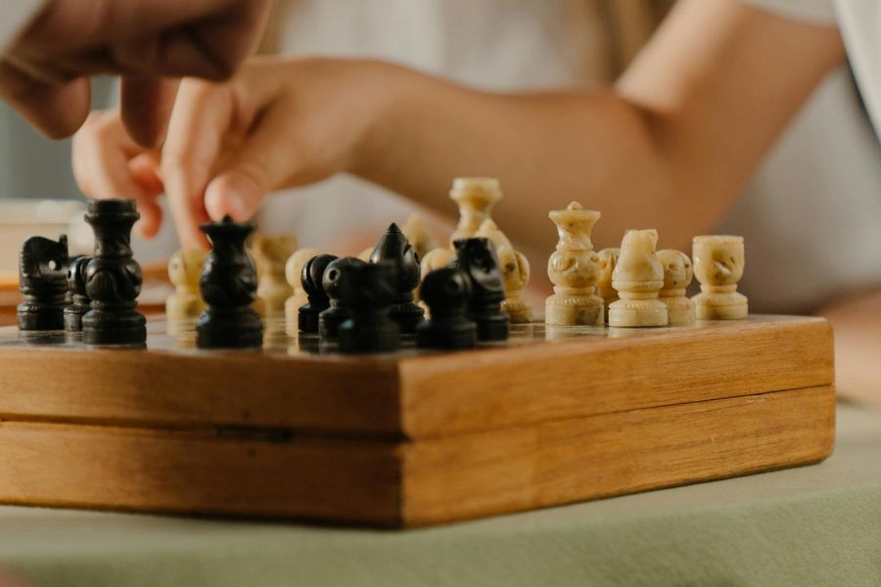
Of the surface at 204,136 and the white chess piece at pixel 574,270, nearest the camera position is the white chess piece at pixel 574,270.
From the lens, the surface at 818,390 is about 0.827 m away.
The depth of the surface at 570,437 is 0.734 m.
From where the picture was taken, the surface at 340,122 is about 1.157 m away.
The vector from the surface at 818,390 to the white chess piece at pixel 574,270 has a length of 0.132 m.
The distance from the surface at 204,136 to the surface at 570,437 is 0.406 m.
